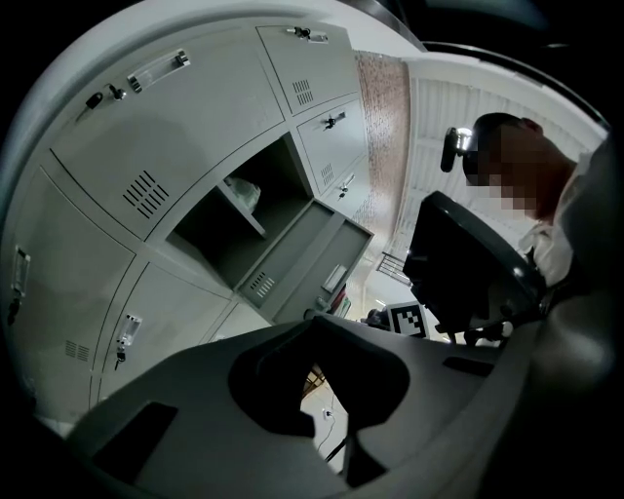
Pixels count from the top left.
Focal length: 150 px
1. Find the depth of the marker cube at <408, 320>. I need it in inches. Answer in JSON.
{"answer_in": 7.2}
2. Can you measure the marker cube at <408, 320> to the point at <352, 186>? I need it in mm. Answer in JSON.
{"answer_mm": 687}
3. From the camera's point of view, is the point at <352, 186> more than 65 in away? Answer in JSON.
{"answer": false}
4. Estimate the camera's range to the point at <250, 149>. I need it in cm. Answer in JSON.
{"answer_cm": 28.6}
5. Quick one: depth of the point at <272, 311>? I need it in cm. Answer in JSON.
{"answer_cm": 39.6}
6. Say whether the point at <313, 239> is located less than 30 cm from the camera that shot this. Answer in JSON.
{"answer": false}
